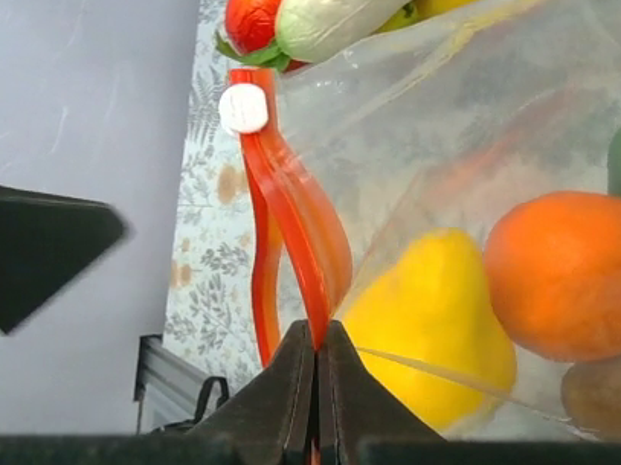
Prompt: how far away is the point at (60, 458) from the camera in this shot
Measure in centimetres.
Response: 3.3

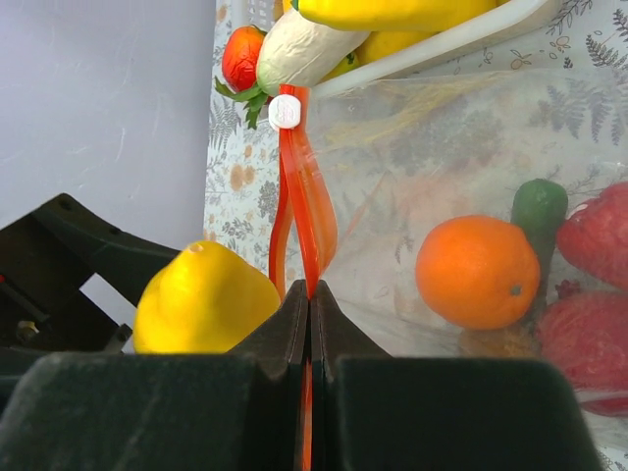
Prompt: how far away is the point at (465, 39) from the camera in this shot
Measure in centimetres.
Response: 24.0

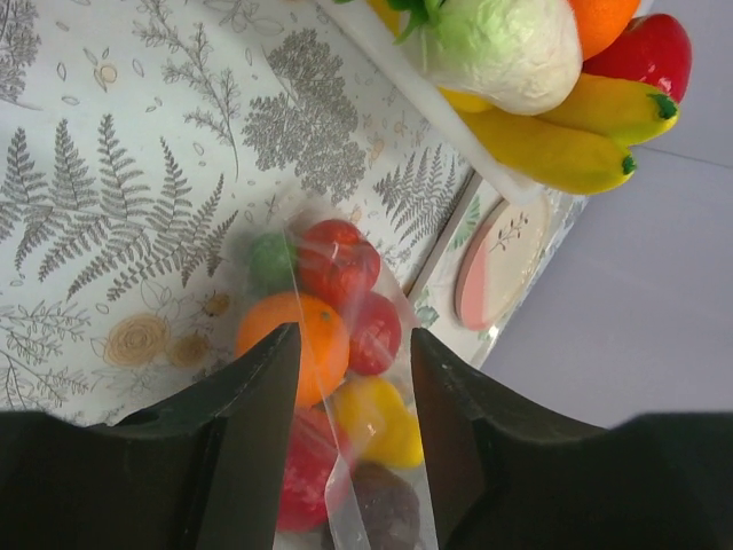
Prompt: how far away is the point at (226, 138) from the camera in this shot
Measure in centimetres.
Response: 26.7

